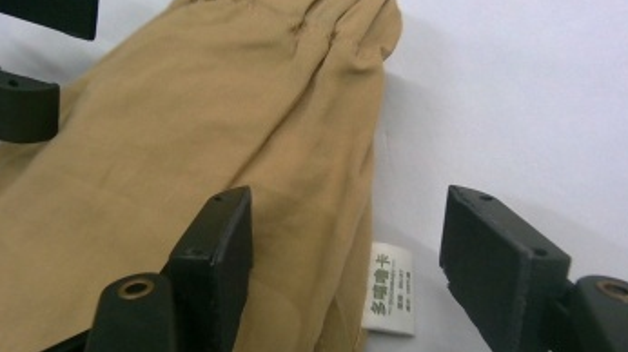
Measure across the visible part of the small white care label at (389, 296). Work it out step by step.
Actual size: about 2.6 cm
Edge pixels: (389, 244), (389, 331)
Apparent size = 331 - 244 = 87 px
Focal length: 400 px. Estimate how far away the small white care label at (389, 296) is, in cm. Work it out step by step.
Depth = focal length * actual size / apparent size = 400 * 2.6 / 87 = 12.0 cm
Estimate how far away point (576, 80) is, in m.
0.147
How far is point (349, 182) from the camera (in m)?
0.121
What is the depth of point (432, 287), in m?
0.122
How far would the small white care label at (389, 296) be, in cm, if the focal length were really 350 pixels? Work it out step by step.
Depth = focal length * actual size / apparent size = 350 * 2.6 / 87 = 10.5 cm
